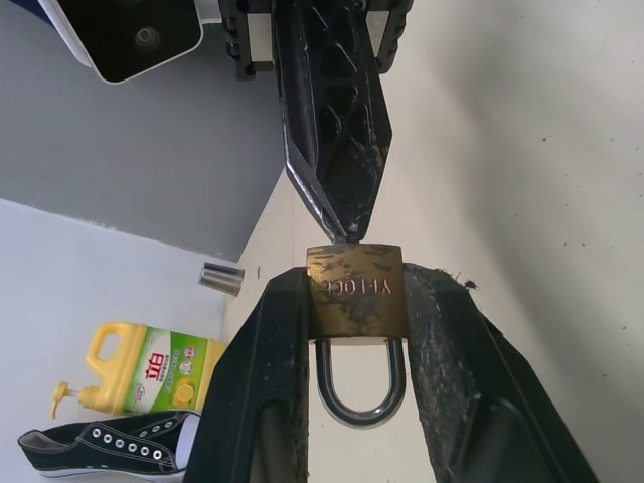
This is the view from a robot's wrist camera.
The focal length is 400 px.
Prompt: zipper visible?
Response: nope

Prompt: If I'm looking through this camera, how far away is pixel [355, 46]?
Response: The distance from the camera to pixel [355, 46] is 10.7 cm.

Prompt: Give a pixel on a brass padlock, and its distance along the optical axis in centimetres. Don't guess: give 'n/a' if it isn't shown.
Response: [358, 291], 9.1 cm

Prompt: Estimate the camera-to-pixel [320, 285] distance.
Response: The depth of pixel [320, 285] is 9.4 cm.

